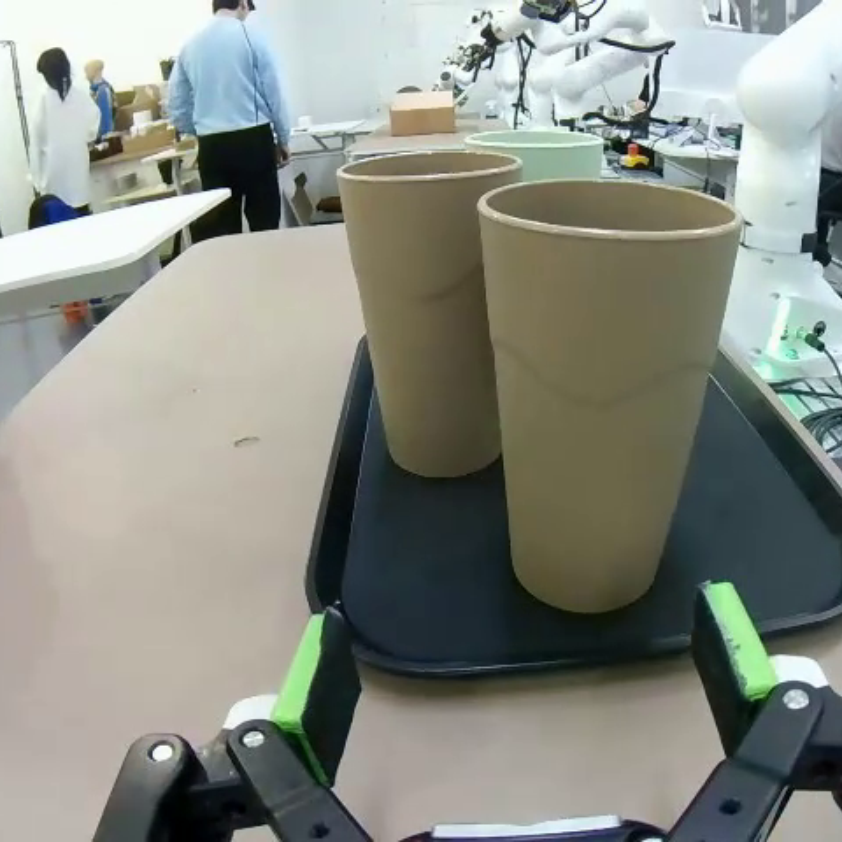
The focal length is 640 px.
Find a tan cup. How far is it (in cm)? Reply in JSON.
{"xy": [607, 272], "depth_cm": 16.6}
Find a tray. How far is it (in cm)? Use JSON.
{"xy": [407, 553], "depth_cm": 29.0}
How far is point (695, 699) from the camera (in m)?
0.217
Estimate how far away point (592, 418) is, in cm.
19.8
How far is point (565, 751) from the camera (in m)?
0.203
